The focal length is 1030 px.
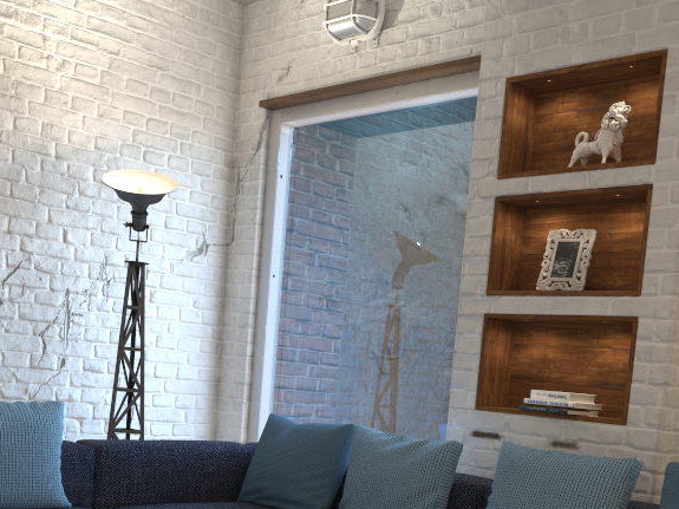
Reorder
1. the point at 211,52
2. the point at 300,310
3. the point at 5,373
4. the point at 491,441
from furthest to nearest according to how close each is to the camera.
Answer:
the point at 211,52, the point at 300,310, the point at 5,373, the point at 491,441

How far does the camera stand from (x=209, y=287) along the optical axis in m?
5.51

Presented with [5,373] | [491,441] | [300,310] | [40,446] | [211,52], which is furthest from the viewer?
[211,52]

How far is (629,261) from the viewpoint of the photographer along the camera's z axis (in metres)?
3.75

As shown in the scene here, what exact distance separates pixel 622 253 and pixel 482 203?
596mm

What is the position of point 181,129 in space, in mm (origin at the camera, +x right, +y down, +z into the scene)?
(-780, -596, 5443)

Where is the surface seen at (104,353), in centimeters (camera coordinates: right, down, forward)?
(-114, 48, 508)

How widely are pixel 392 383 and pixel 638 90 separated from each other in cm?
165

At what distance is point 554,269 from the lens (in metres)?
3.87

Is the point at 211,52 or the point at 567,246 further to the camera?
the point at 211,52

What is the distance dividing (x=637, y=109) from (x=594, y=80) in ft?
0.67

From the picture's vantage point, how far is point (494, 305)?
3.96 meters

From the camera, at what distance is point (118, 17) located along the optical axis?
5249 mm

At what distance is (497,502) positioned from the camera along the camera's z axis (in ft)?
10.7

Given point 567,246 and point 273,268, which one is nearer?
point 567,246

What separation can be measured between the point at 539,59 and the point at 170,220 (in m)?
2.17

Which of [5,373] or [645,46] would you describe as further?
[5,373]

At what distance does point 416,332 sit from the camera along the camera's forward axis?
15.2ft

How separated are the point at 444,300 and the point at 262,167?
141 cm

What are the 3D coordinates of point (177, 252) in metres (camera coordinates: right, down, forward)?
(-0.81, 0.00, 5.39)

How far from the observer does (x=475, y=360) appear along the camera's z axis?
13.1 ft

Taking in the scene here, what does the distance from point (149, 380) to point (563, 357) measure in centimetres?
227

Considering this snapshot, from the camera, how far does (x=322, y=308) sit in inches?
201
